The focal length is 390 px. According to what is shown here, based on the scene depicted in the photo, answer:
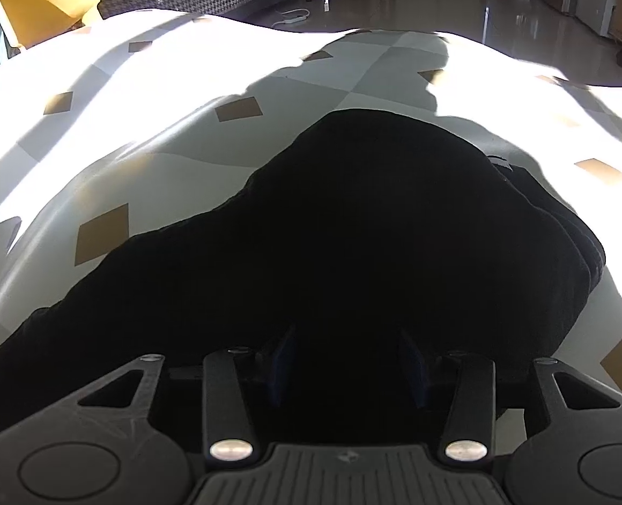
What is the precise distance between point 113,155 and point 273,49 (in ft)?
1.253

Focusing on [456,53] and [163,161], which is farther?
[456,53]

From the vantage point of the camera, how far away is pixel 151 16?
2.302 feet

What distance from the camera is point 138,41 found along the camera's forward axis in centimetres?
59.5

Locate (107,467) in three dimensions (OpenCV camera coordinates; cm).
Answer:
(-3.3, 3.4, 5.0)

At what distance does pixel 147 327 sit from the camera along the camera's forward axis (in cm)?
13.5

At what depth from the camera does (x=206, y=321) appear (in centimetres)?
13.5

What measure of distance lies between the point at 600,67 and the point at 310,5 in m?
1.524

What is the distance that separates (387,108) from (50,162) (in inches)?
16.24

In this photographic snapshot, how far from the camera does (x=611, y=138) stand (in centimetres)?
37.1

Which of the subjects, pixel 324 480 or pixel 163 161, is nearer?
pixel 324 480

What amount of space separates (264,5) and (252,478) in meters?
1.967

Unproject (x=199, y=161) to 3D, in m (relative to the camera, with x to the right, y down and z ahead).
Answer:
(-0.090, -0.072, 0.306)

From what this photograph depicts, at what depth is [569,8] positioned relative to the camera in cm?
191.8

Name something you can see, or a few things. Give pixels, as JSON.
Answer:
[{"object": "cover", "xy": [157, 125]}, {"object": "garment", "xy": [371, 216]}]

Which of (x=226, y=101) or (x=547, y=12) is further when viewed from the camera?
(x=547, y=12)

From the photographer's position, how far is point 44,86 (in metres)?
0.482

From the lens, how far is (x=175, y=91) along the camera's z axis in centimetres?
50.9
